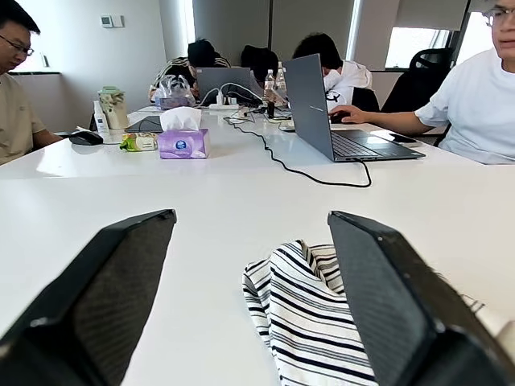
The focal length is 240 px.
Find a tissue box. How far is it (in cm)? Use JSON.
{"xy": [178, 144], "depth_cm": 61.6}
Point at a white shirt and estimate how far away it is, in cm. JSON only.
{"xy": [475, 100], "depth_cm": 80.3}
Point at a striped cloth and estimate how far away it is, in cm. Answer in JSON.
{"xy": [294, 293], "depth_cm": 21.1}
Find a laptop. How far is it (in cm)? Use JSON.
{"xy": [342, 145], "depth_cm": 70.7}
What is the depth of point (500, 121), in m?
0.751
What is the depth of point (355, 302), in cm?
7.7
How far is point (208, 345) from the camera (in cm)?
20.5
